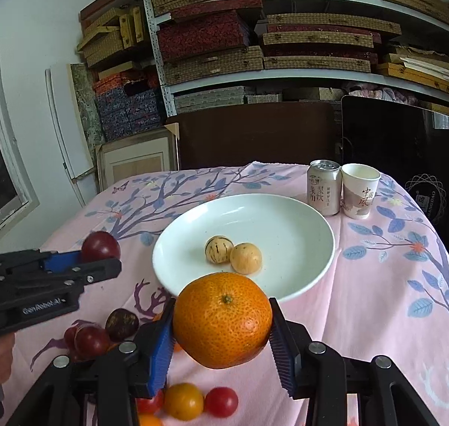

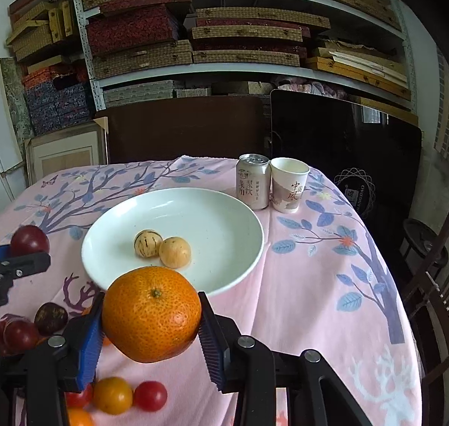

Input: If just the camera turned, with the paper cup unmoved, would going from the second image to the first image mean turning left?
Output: yes
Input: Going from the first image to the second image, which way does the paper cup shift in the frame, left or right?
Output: left
